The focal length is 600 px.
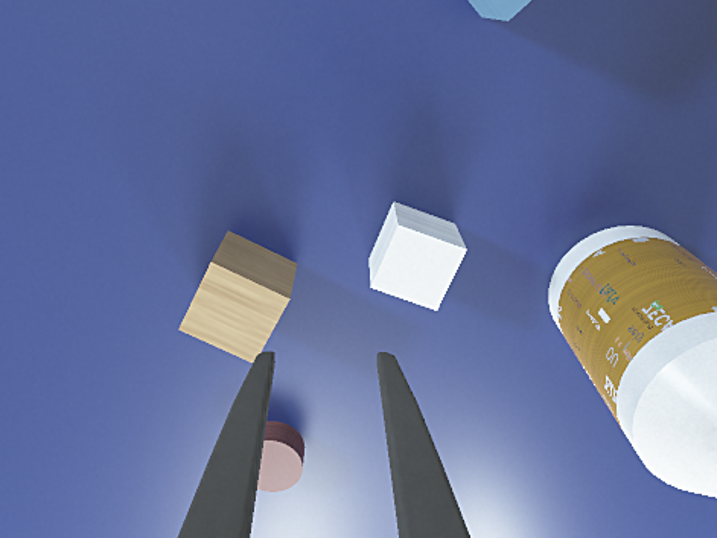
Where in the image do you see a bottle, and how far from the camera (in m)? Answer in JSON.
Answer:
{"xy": [693, 374], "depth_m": 0.206}

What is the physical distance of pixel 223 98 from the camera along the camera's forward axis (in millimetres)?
267

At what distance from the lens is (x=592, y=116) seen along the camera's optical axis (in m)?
0.273

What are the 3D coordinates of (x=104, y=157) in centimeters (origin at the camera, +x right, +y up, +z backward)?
(-12.2, 5.3, -27.8)

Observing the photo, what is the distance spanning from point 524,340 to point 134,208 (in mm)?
210

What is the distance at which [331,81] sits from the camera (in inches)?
10.42

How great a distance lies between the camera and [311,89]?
266mm

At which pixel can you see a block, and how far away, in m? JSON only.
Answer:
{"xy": [241, 297], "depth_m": 0.267}

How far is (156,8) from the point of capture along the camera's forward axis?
0.822 feet

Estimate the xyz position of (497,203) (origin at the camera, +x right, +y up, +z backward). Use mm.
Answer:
(66, 32, -290)

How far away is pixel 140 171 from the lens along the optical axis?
0.281m

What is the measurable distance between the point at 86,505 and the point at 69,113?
0.241 meters

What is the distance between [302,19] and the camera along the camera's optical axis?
0.253m

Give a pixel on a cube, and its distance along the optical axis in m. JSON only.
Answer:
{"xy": [416, 256], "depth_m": 0.266}

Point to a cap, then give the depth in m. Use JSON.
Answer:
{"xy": [280, 457], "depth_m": 0.332}

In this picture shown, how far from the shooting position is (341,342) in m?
0.321
